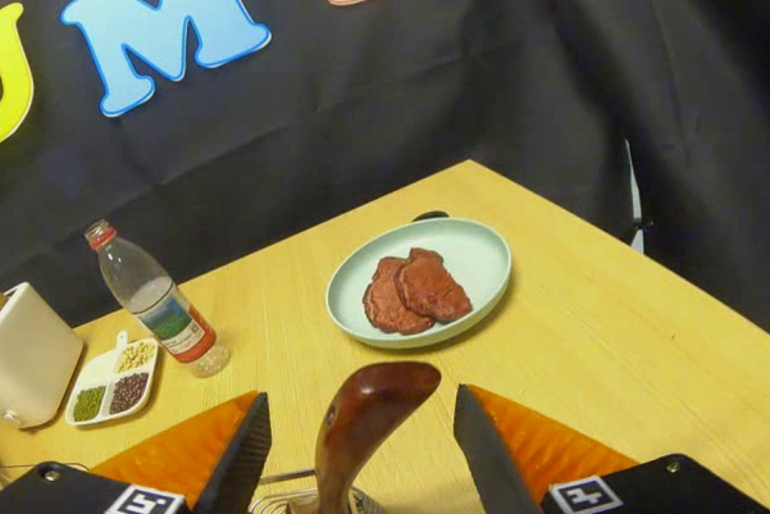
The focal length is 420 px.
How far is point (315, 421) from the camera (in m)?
0.318
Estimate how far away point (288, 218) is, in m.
0.820
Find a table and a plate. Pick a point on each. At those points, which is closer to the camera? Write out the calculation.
Table: at (622, 356), depth ~ 24.9 cm
Plate: at (473, 248), depth ~ 43.8 cm
Comparison: 24.9 < 43.8
Closer: table
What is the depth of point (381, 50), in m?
0.728
